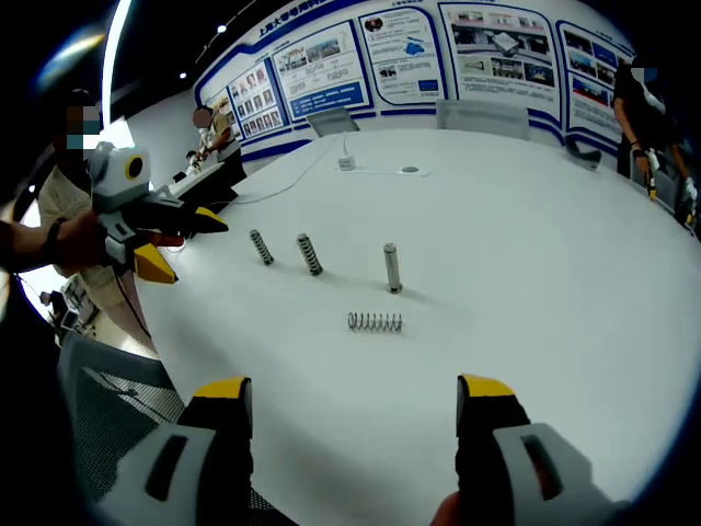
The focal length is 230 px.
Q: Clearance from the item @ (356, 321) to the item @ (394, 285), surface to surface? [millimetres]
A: 29
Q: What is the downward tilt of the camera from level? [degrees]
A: 40
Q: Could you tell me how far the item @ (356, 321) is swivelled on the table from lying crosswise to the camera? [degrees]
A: 13
